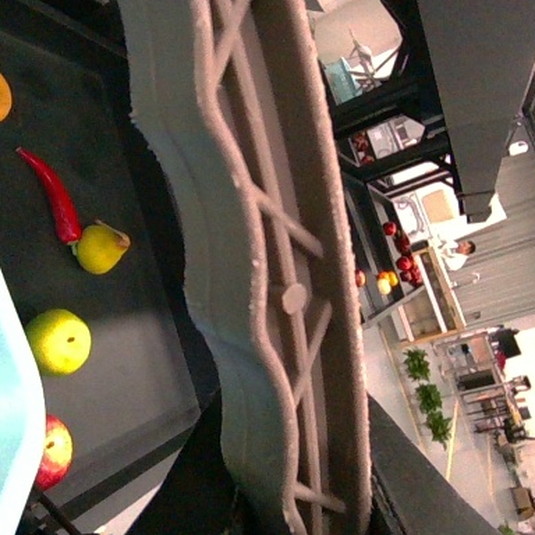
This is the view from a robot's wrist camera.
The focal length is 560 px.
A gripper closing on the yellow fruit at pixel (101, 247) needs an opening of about 6 cm.
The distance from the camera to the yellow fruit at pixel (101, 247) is 78 cm.
